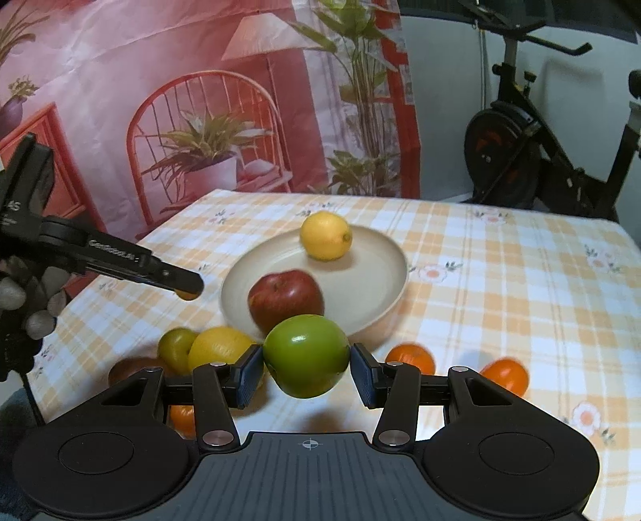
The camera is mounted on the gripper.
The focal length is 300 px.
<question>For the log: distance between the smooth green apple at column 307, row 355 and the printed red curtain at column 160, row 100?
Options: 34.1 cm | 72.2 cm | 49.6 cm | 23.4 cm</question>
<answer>72.2 cm</answer>
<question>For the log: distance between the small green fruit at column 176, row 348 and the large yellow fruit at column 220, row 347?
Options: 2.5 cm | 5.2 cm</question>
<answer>5.2 cm</answer>
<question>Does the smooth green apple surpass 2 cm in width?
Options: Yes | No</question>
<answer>Yes</answer>
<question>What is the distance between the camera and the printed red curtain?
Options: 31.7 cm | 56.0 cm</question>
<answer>56.0 cm</answer>
